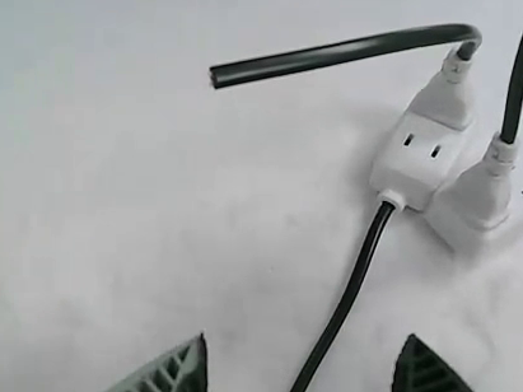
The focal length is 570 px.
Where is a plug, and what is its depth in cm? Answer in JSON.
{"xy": [414, 162], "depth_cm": 24.5}
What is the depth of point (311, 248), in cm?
24.8
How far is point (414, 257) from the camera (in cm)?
24.3
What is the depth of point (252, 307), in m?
0.235
